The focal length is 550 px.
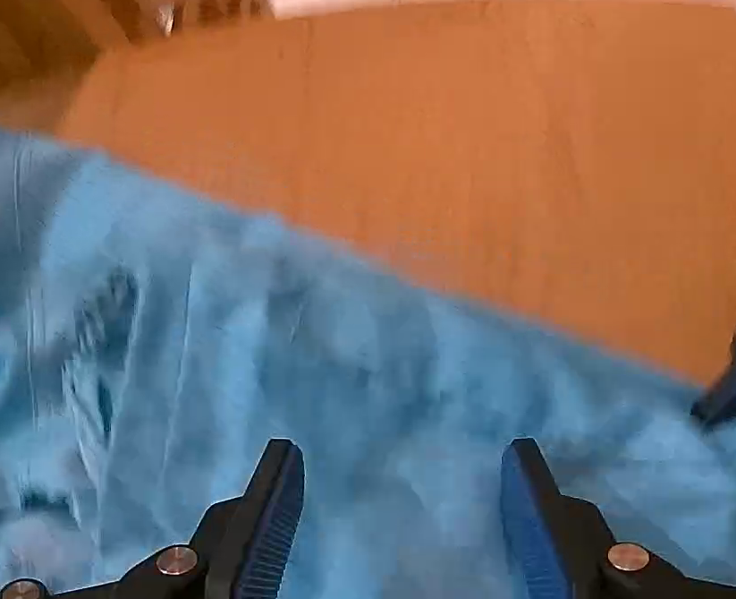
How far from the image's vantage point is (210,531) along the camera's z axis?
83 mm

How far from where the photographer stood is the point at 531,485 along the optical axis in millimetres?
96

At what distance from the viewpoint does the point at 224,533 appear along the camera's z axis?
8.3cm

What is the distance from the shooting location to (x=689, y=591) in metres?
0.060

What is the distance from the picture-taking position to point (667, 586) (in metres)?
0.062

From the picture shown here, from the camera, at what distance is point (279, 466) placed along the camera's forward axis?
0.339 feet
